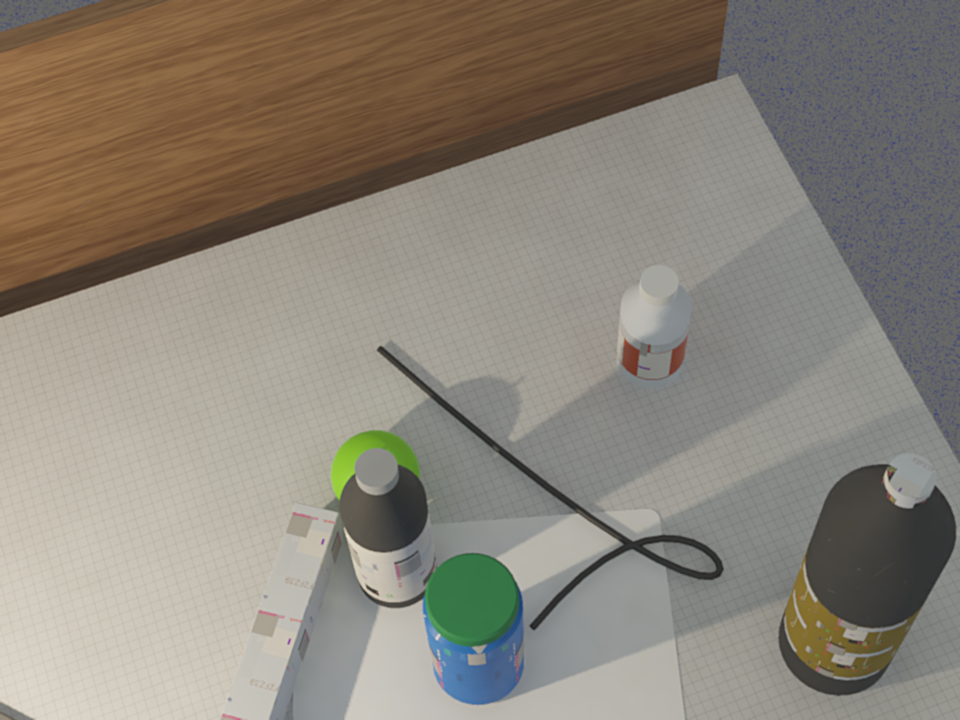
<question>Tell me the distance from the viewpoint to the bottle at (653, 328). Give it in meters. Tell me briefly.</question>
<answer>Roughly 1.35 m from the viewpoint.</answer>
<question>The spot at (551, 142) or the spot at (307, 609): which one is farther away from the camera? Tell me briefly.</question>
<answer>The spot at (551, 142) is the farther one.</answer>
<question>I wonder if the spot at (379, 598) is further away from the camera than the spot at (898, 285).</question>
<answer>no</answer>
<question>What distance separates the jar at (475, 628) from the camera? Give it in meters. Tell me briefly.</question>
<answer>Around 1.18 m.</answer>
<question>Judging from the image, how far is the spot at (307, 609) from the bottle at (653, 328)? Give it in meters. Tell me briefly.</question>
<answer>About 0.35 m, straight-line.</answer>
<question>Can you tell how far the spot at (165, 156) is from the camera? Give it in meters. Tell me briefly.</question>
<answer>About 1.47 m.</answer>
